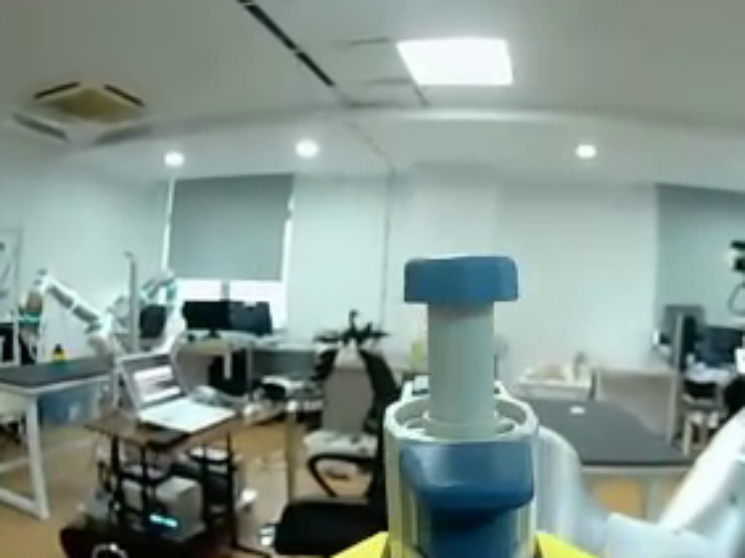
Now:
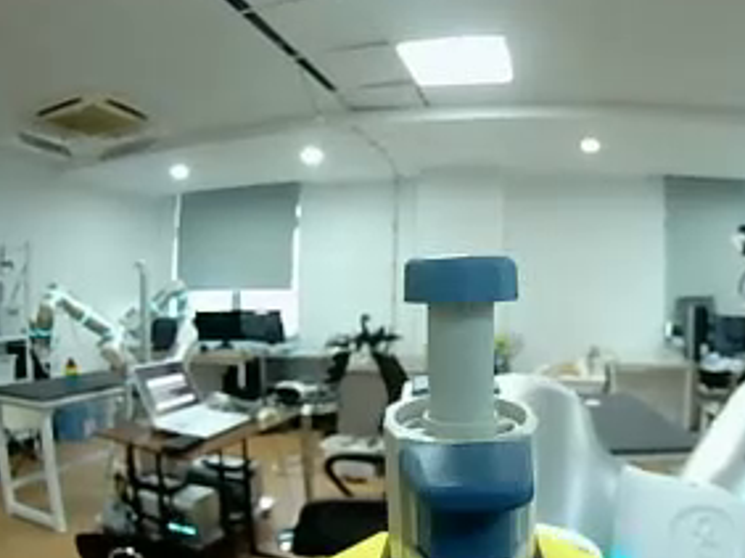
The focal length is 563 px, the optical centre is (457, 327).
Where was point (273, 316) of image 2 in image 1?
[261, 307]
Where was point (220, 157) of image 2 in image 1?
[215, 146]
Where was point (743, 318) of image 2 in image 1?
[731, 330]
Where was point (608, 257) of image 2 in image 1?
[599, 263]
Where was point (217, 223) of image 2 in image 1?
[209, 212]
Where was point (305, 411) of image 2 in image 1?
[290, 407]
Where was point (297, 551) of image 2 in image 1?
[278, 547]
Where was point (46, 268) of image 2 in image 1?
[36, 251]
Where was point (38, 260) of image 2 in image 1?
[29, 243]
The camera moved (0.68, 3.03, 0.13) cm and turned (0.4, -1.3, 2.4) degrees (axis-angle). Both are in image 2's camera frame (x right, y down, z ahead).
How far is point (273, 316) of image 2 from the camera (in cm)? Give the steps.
In image 1: (261, 307)
Lens distortion: too large to triangulate
Depth ~ 560.3 cm
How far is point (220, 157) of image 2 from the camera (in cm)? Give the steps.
In image 1: (215, 146)
Lens distortion: too large to triangulate
Depth ~ 451.8 cm
